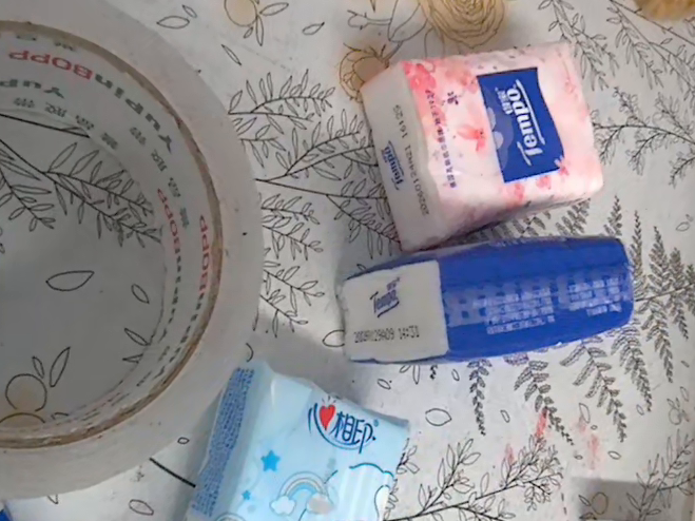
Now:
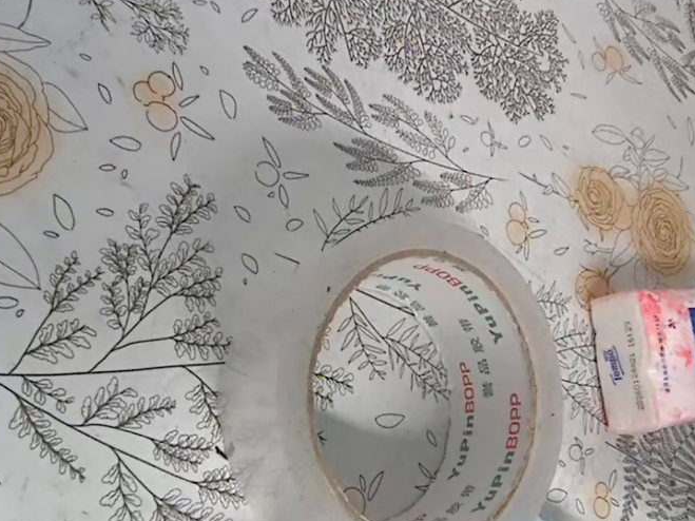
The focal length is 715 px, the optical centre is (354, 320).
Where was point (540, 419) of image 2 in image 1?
[228, 242]
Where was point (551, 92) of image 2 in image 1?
out of view
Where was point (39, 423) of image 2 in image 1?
out of view
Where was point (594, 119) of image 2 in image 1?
out of view
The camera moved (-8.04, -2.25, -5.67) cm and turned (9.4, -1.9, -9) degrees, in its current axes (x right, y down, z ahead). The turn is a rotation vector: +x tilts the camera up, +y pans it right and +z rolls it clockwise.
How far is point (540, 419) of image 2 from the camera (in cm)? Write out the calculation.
Match in image 1: (228, 242)
Lens distortion: small
Without the rotation = (228, 242) rotated by (-9.4, 1.9, 9) degrees = (257, 343)
Parallax in x = 257 - 540 = -283 px
Pixels from centre = 257 - 354 = -97 px
Depth = (focal length * move right - pixels from centre * move ahead) / parallax = (715 * (-8.04) - (-97) * (-5.67)) / (-283) = (-5748.6 - 549.99) / (-283) = -6298.59 / (-283) = 22.3 cm
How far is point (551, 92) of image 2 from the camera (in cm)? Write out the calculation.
Match in image 1: out of view, so can't triangulate
Estimated depth ≈ 30.6 cm
